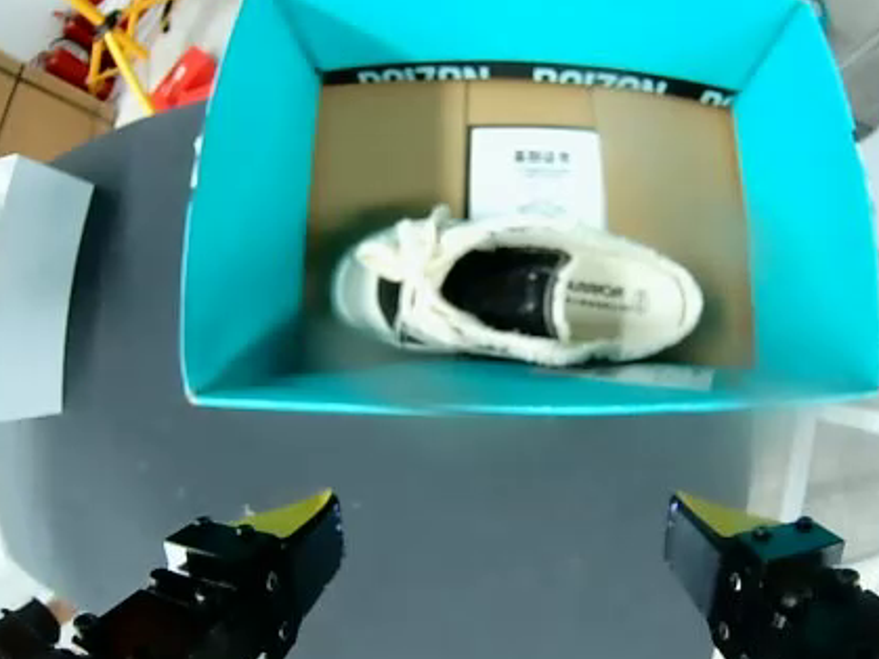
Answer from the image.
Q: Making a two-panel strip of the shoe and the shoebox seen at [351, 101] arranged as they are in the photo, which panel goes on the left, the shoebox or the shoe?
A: the shoebox
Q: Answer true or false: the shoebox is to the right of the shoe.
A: false
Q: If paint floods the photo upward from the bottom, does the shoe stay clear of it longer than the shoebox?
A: no
